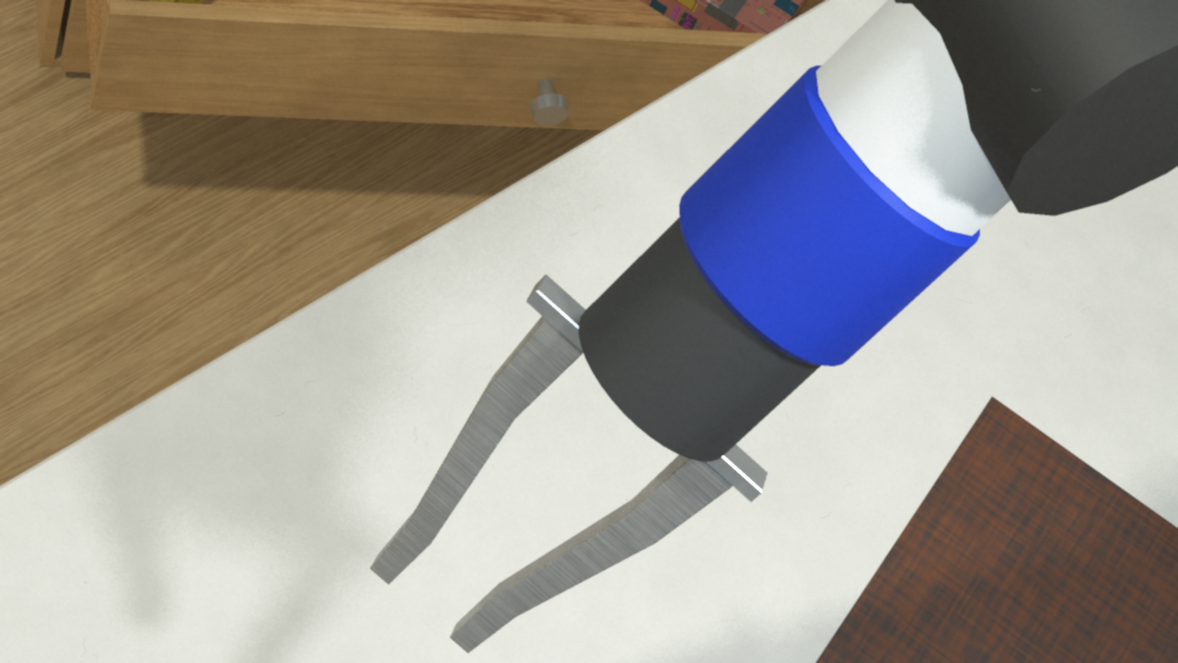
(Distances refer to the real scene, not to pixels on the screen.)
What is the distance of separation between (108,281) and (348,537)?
2.793 ft

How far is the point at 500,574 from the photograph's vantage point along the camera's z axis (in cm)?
104.8

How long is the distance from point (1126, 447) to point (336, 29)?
0.73m

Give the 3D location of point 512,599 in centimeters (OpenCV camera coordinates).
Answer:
(-2.6, 9.0, 87.8)

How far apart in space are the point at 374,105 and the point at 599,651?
0.82 metres

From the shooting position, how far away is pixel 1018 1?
0.72 m

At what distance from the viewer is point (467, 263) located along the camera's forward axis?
1.12 metres

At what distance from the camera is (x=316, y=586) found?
1.02 meters

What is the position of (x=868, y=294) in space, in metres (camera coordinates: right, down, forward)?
(0.084, -0.011, 0.779)

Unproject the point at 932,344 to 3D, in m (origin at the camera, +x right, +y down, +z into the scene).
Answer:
(0.155, 0.006, 1.170)

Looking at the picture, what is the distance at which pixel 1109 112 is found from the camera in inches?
28.44

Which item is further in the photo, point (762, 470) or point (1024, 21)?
point (762, 470)

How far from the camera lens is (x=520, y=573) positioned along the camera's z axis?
88.1 cm

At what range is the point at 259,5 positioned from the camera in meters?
1.84

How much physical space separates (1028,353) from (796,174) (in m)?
0.44

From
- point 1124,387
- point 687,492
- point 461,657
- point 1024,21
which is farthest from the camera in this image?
point 1124,387

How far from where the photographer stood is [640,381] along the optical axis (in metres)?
0.81

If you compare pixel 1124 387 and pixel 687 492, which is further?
pixel 1124 387

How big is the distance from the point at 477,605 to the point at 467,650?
0.02 metres

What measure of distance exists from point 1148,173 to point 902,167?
0.258ft

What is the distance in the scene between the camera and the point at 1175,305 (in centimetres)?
122.2

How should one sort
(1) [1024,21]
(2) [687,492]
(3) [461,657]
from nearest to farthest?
(1) [1024,21]
(2) [687,492]
(3) [461,657]

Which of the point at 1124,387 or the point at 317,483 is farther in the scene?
the point at 1124,387
